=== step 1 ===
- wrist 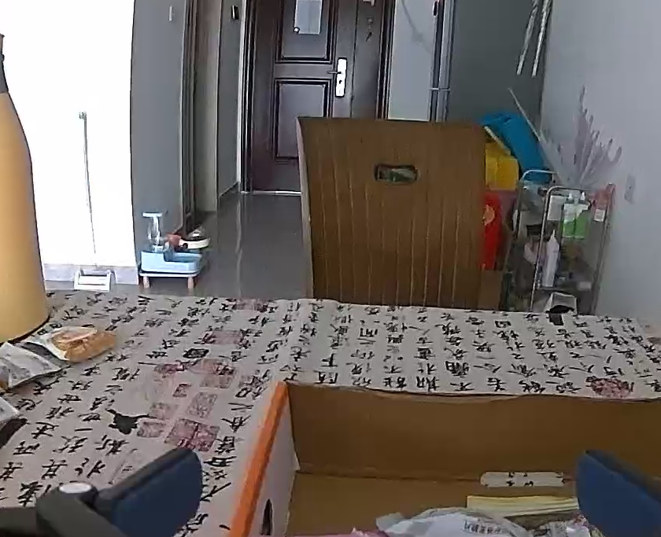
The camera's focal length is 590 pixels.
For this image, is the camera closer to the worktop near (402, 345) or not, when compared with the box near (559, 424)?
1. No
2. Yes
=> 1
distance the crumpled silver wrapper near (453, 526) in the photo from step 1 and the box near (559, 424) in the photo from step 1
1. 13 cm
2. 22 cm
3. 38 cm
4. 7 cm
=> 1
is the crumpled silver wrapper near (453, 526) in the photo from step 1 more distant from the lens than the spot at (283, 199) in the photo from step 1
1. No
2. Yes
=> 1
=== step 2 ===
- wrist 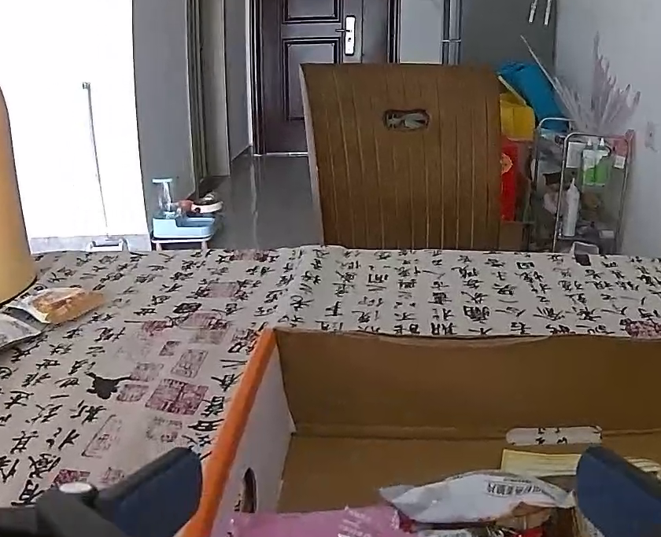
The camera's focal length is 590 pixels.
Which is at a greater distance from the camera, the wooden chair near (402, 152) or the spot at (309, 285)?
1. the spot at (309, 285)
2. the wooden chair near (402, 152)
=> 2
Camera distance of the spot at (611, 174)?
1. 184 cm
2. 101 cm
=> 1
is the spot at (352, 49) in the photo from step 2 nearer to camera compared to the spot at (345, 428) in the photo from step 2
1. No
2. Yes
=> 1
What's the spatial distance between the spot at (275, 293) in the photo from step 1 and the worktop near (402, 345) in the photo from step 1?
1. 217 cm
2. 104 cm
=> 1
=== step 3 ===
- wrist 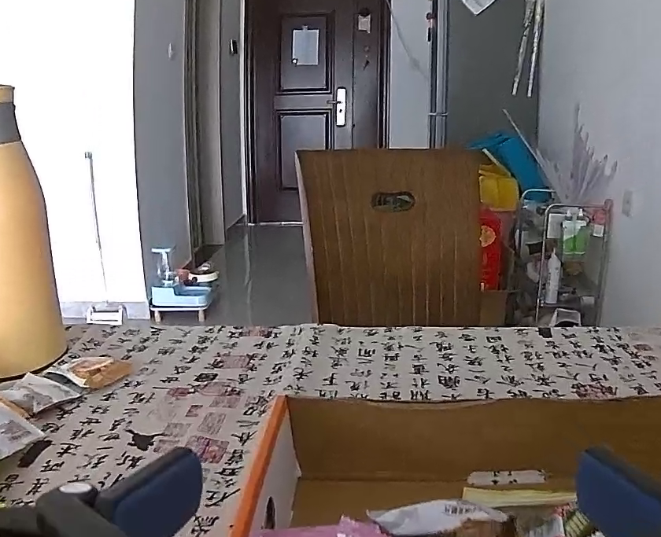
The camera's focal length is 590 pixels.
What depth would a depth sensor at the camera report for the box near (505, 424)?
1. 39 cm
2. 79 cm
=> 1
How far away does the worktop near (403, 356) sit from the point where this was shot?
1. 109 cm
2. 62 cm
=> 2
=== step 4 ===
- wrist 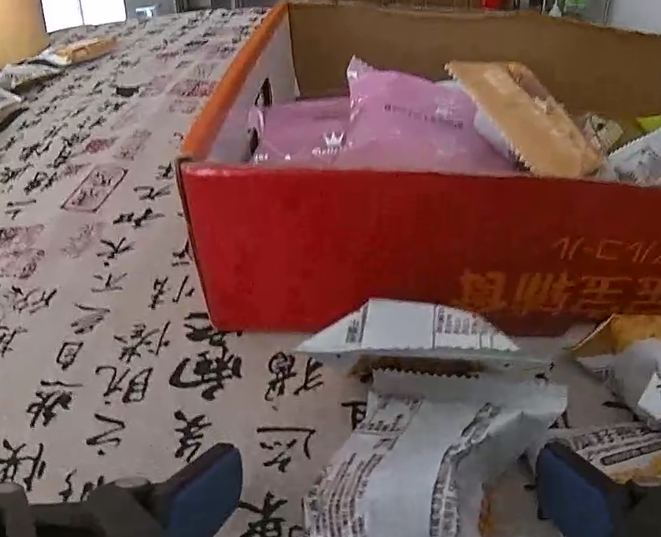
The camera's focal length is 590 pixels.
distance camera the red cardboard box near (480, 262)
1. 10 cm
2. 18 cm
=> 2
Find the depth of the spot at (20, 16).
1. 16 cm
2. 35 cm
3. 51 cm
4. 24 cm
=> 3
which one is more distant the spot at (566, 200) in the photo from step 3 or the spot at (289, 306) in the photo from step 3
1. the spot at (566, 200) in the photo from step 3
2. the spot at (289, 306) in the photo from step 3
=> 2
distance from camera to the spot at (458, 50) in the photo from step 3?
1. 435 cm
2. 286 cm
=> 2
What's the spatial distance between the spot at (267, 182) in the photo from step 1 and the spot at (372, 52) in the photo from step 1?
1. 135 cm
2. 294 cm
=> 1
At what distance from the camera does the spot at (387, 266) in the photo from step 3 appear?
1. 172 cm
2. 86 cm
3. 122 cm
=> 3
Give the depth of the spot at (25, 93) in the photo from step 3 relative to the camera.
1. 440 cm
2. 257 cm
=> 2
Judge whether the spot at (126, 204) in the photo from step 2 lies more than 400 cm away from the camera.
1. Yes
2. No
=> 2
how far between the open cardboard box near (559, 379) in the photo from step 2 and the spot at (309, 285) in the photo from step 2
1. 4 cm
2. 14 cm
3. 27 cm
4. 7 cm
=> 3
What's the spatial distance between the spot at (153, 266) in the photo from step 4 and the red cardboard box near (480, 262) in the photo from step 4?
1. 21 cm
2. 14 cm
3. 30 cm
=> 2
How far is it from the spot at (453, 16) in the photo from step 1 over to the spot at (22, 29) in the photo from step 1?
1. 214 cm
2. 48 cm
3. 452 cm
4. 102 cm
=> 1
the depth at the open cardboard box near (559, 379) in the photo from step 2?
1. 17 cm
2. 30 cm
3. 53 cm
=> 2
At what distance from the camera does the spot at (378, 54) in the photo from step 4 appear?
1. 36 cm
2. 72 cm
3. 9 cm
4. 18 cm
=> 1
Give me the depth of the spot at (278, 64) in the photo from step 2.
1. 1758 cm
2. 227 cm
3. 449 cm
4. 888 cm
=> 3
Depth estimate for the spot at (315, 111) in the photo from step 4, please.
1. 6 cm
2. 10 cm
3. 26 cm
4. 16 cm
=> 3
